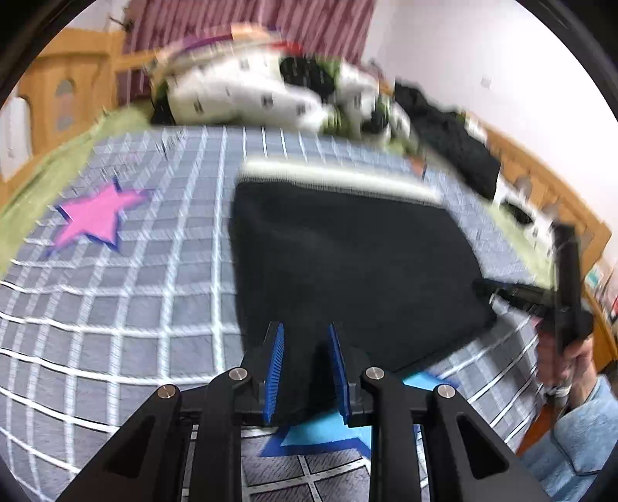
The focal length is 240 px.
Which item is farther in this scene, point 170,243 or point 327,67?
point 327,67

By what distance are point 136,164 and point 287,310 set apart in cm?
39.7

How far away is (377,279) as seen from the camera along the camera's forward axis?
0.696 feet

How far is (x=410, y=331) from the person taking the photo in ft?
0.59

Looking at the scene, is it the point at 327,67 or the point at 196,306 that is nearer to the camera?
the point at 196,306

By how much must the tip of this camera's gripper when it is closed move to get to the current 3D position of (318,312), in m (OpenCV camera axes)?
(0.010, -0.001, 0.043)

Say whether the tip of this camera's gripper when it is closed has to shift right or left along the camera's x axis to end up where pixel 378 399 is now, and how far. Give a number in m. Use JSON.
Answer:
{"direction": "right", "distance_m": 0.023}

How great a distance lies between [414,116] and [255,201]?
3.121 feet

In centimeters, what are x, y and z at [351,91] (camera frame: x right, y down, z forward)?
(12.9, -49.0, 51.7)

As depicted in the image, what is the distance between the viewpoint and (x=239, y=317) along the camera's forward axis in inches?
7.22

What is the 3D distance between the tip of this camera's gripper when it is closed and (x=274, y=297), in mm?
55

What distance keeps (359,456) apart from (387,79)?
2.61 m

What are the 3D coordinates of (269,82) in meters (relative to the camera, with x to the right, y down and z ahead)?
(-0.083, -0.437, 0.430)

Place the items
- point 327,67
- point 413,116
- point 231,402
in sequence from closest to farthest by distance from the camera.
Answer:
point 231,402
point 327,67
point 413,116

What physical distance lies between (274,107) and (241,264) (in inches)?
17.91

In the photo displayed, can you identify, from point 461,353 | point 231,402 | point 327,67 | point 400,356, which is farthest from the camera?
point 327,67

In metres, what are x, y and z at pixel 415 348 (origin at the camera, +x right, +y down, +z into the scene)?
(0.088, 0.065, 0.168)

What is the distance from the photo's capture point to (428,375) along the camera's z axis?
180mm

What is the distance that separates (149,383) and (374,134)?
0.78 meters

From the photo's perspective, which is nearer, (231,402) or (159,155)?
(231,402)

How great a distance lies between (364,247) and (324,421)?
16.7 cm

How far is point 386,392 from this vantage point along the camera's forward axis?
0.07 m

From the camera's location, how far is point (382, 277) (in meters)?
0.21

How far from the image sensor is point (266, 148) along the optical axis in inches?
17.35

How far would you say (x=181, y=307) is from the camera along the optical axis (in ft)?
0.58

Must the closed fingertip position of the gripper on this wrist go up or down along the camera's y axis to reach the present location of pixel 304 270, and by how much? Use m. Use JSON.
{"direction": "up", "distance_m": 0.032}

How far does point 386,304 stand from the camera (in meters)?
0.20
